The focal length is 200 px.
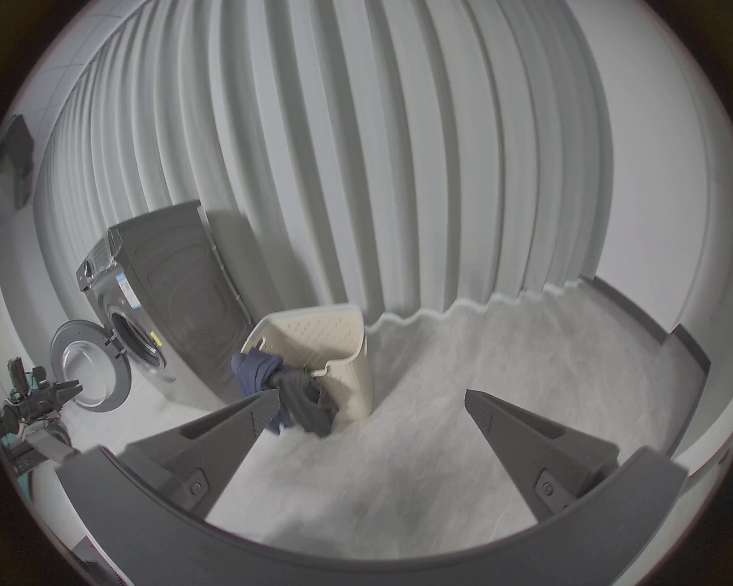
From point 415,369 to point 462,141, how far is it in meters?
1.00

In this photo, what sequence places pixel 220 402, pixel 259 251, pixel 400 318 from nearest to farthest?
pixel 220 402, pixel 259 251, pixel 400 318

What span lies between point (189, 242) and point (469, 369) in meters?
1.19

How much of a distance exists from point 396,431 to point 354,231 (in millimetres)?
767

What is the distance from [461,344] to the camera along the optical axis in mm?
850

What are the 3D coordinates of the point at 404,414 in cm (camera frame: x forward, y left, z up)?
(63.0, -13.4, -43.1)

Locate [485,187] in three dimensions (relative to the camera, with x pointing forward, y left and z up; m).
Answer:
(0.725, -0.521, 0.460)

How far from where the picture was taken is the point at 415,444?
52.8 centimetres

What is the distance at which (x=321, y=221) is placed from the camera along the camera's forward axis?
815mm

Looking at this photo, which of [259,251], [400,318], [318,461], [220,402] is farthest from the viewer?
[400,318]

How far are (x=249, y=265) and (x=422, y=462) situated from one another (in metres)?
1.08

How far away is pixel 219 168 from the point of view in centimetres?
67.0

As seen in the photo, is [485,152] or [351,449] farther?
[485,152]

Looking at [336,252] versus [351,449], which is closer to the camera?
[351,449]

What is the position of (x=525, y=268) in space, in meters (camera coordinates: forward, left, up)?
(0.899, -0.866, 0.132)

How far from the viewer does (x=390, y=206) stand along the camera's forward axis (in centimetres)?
77.1

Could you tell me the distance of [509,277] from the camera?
0.97 meters

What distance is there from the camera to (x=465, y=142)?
2.172ft

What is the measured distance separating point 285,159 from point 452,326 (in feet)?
3.52

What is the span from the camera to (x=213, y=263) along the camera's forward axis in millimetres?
680

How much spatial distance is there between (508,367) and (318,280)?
0.93 m

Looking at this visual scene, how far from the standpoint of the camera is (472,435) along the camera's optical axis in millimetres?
506

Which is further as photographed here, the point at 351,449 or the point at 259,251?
the point at 259,251
